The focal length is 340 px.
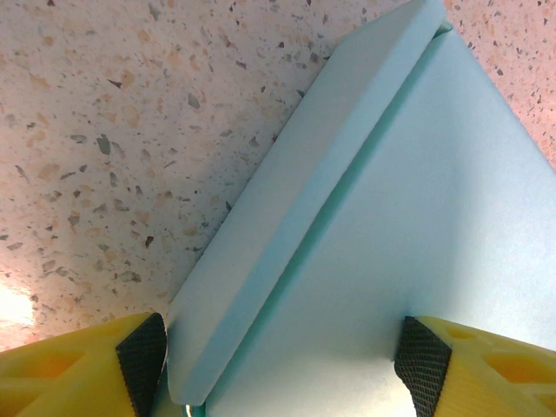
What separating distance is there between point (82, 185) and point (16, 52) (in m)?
0.033

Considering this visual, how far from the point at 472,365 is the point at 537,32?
0.149 metres

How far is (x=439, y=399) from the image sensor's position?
72mm

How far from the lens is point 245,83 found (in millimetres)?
99

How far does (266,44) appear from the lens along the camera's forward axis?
99mm

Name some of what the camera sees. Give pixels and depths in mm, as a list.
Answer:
- base panel (417,226): 85 mm

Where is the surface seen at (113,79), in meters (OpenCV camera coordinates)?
(-0.042, -0.033, 0.086)

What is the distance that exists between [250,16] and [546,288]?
13.2 centimetres

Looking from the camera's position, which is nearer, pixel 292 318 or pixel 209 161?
pixel 292 318

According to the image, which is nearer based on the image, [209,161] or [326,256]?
[326,256]

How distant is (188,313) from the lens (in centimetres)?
8.7

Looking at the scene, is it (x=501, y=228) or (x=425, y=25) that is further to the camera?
(x=501, y=228)

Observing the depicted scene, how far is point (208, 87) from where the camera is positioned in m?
0.096

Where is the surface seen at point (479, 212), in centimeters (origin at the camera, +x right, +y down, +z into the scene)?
(5.5, 0.1, 9.2)

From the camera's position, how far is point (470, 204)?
0.090 m

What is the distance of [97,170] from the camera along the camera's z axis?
0.294 ft

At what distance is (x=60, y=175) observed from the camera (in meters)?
0.086
